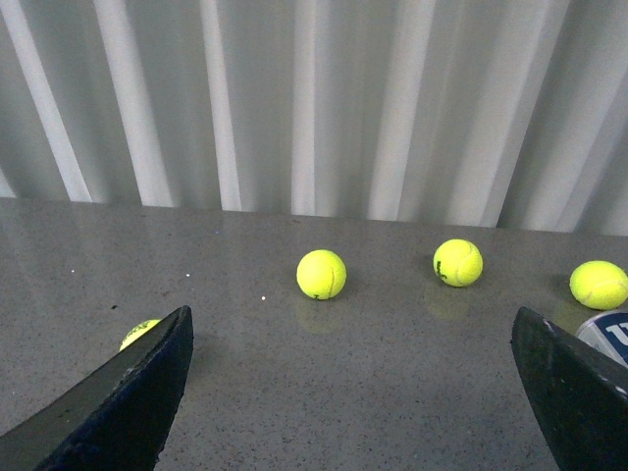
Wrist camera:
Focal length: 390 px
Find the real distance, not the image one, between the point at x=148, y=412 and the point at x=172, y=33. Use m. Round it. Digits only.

0.67

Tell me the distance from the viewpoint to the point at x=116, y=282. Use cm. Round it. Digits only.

55

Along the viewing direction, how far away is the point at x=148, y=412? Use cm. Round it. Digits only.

8

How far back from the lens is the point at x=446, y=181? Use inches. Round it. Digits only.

28

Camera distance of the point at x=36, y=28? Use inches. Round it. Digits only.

23

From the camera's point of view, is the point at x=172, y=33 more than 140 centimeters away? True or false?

False.

